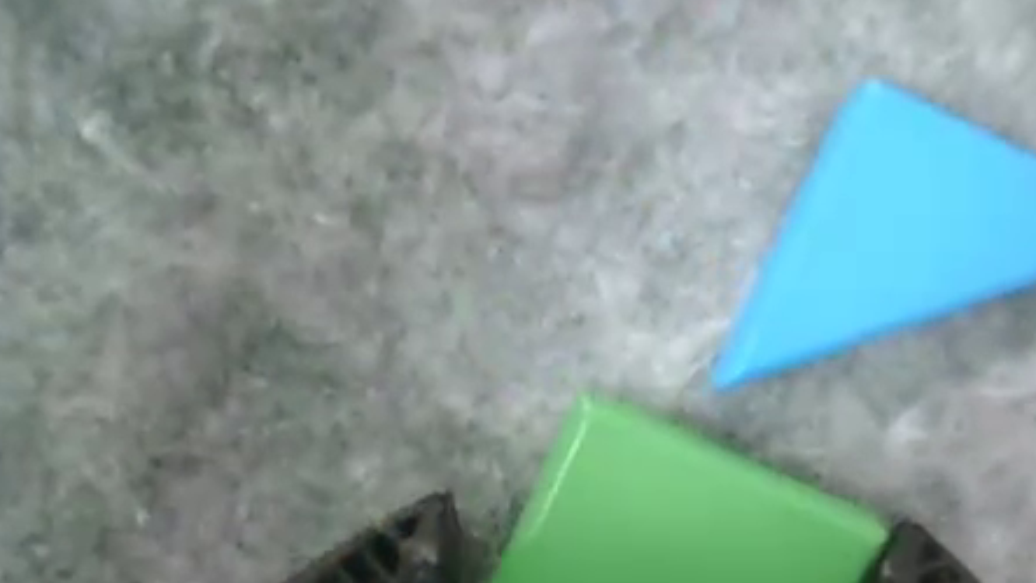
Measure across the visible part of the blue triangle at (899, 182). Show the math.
Physical size ≈ 2.6 cm
Endpoints: (865, 82), (944, 314)
Size in the image = √((944 - 865)² + (314 - 82)²) = 245 px
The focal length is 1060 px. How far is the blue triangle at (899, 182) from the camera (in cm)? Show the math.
Distance = focal length × physical size / size in the image = 1060 × 2.6 / 245 = 11.2 cm
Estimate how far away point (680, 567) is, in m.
0.117
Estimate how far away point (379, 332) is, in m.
0.125
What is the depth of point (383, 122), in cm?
12.2
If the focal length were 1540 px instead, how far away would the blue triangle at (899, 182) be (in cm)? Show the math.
Distance = focal length × physical size / size in the image = 1540 × 2.6 / 245 = 16.3 cm
